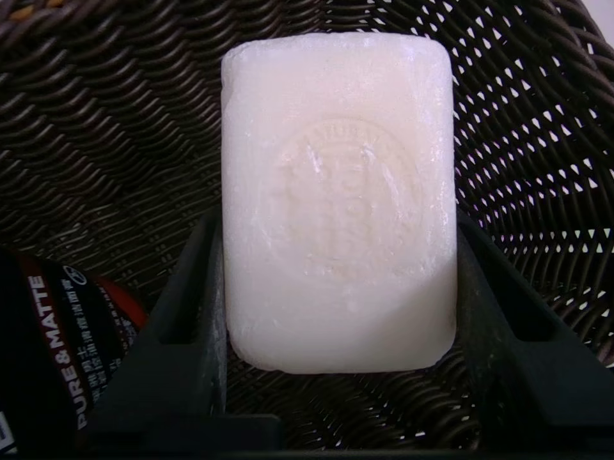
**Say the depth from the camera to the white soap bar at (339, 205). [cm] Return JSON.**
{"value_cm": 10}

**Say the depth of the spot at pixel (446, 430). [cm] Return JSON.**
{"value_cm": 13}

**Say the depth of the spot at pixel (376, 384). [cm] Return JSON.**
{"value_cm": 17}

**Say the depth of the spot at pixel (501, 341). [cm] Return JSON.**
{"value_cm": 8}

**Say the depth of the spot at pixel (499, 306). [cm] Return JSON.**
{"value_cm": 9}

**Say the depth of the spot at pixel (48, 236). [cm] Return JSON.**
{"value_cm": 20}

